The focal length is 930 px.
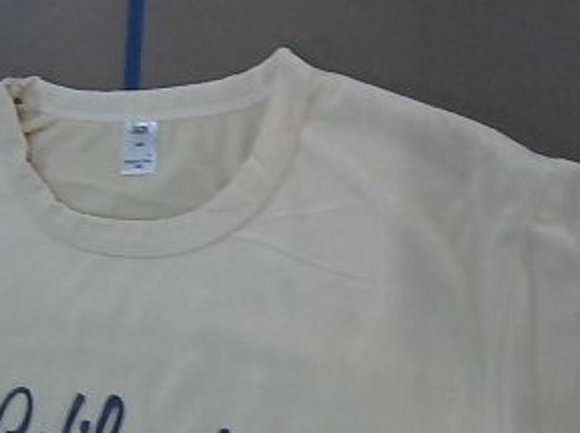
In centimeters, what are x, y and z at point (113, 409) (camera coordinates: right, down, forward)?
(-8.6, 9.4, 44.6)

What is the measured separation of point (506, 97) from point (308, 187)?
91mm

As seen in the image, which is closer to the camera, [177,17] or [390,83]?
[390,83]

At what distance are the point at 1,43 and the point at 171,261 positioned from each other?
0.17 m

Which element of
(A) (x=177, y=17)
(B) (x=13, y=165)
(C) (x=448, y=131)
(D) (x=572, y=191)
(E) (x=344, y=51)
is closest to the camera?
(D) (x=572, y=191)

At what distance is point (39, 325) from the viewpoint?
470 millimetres

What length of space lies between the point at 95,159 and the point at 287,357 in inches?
5.76

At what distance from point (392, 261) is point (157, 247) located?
12.0 centimetres

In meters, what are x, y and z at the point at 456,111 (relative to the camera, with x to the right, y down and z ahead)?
(0.068, -0.043, 0.385)

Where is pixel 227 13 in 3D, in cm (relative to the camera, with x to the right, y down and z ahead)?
(-3.0, -9.7, 44.1)

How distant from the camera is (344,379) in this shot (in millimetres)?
392

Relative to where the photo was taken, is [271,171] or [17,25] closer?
[271,171]

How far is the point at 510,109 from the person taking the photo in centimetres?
37.5

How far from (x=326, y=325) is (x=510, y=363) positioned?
0.08 metres

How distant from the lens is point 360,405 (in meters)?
0.39

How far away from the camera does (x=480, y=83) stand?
0.38m

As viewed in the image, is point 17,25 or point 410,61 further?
point 17,25

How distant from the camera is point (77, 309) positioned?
46.0cm

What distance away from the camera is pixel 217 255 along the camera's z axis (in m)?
0.43

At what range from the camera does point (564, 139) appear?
1.194 ft

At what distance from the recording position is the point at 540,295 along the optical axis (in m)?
0.36

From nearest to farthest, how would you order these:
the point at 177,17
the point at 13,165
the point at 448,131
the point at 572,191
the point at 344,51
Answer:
1. the point at 572,191
2. the point at 448,131
3. the point at 344,51
4. the point at 177,17
5. the point at 13,165

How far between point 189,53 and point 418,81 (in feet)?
0.39
